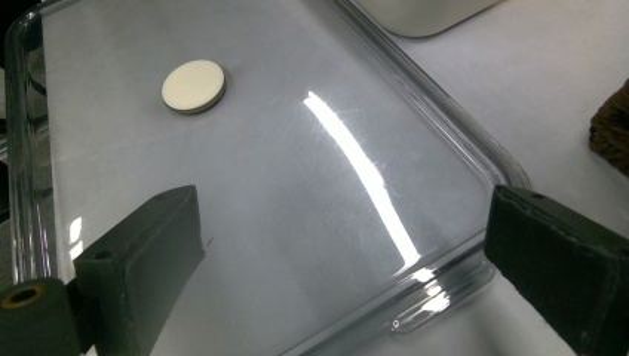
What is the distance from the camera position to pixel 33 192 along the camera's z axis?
6.30 inches

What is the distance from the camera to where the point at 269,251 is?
0.130m

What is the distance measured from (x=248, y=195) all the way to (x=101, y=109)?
0.110 meters

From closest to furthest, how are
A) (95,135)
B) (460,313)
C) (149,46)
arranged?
(460,313) < (95,135) < (149,46)

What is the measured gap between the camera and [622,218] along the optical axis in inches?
4.63

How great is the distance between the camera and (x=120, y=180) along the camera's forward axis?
0.514 feet

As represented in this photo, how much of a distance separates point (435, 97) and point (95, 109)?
0.184 m

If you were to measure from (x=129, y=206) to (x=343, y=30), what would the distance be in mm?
145

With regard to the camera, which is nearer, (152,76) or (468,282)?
(468,282)

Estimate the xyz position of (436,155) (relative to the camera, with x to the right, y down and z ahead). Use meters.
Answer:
(0.053, -0.010, 0.139)

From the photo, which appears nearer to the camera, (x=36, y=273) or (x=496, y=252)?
(x=496, y=252)

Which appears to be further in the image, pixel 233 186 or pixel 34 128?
pixel 34 128

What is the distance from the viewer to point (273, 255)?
0.129 m

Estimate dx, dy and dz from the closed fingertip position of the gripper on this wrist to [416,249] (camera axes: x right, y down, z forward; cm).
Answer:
(3.0, 2.1, 0.9)

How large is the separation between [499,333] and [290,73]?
14.7cm

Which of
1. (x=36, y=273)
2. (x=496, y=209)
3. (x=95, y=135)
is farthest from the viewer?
(x=95, y=135)

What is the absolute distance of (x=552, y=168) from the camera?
0.426 feet

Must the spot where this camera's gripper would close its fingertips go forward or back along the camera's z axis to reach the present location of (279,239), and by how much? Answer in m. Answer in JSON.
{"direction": "forward", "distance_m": 0.019}

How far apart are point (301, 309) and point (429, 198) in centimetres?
6.6

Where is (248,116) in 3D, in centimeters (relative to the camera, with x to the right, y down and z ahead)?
(-3.3, -3.1, 16.4)

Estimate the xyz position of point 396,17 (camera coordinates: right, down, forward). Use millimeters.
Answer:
(42, -82, 164)

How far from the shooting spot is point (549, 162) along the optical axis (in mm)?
131

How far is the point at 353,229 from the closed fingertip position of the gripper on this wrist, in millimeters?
23

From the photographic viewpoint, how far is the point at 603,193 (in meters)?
0.123

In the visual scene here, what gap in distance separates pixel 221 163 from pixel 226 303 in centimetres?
6.3

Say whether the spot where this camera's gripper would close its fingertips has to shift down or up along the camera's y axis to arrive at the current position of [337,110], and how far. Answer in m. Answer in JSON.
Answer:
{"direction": "up", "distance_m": 0.039}

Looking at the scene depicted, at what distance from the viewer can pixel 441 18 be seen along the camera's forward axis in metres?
0.162
